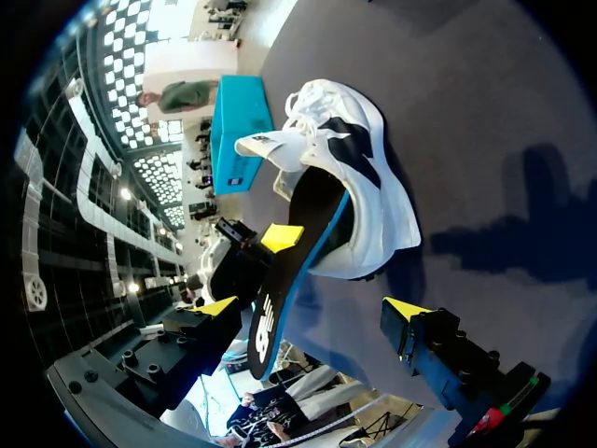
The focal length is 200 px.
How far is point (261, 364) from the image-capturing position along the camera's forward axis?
13.0 centimetres

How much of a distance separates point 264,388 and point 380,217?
325.8cm

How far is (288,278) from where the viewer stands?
152 mm

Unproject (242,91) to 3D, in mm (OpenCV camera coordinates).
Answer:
(-210, -426, 467)

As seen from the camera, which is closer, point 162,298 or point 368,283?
point 368,283

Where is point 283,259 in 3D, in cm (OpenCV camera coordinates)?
(-2.6, 2.8, 18.1)

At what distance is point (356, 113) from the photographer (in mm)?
198

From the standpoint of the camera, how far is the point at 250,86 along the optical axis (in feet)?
1.590

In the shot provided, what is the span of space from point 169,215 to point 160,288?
9.289ft

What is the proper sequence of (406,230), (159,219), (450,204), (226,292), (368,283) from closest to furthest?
(450,204) < (406,230) < (226,292) < (368,283) < (159,219)

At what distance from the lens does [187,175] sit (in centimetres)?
587.9

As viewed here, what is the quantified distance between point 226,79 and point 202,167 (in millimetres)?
6856

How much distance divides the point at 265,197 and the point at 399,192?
1.569 ft

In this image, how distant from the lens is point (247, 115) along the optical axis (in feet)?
1.478

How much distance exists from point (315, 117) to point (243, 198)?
0.724 m

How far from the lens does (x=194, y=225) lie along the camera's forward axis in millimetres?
6631

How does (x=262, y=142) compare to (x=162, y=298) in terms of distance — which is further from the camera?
(x=162, y=298)

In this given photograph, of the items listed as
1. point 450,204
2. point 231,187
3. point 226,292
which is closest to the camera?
point 450,204

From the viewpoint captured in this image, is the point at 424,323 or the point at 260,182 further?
the point at 260,182

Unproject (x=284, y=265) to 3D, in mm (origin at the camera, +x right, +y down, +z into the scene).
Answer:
(-23, 32, 171)

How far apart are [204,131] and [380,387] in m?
7.519

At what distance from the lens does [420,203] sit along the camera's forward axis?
19.4cm

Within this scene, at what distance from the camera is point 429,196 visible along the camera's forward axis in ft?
0.597
